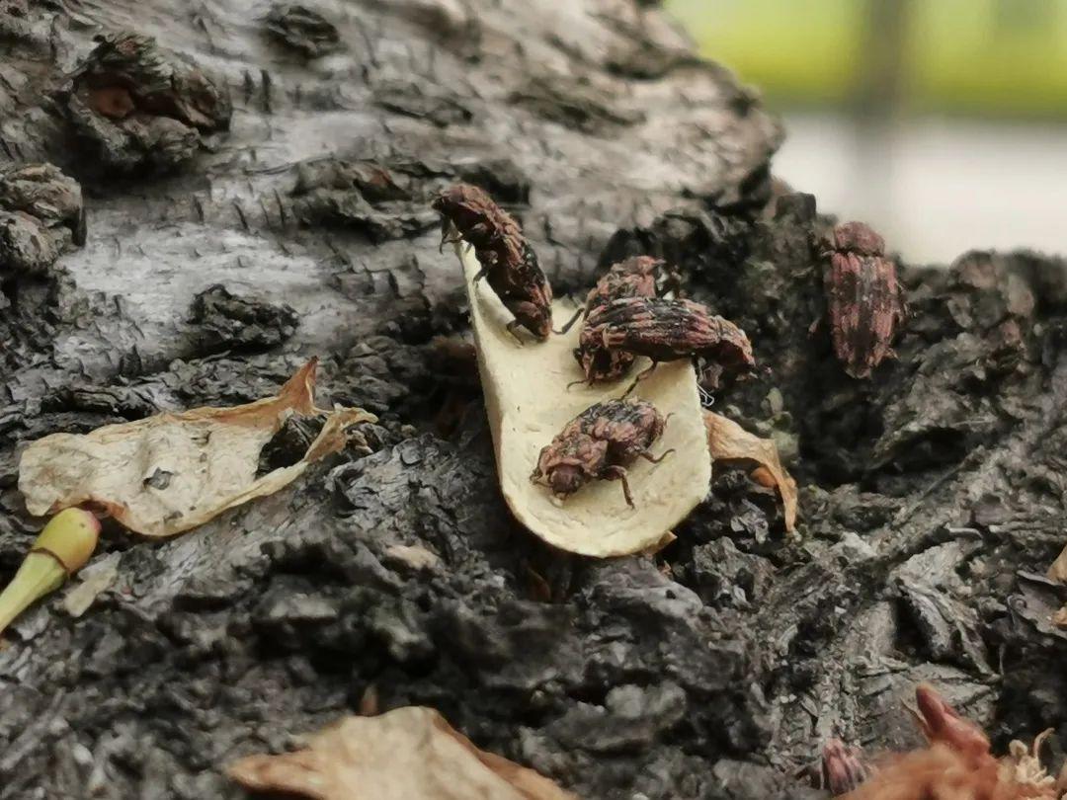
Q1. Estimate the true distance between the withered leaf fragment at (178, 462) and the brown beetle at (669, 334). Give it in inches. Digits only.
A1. 1.0

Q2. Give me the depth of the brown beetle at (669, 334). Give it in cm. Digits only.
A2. 7.7

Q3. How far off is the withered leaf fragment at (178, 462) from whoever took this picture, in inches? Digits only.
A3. 2.9

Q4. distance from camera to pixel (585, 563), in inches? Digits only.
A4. 2.7

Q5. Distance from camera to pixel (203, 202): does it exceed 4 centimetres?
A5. yep

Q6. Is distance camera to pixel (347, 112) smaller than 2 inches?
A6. nope

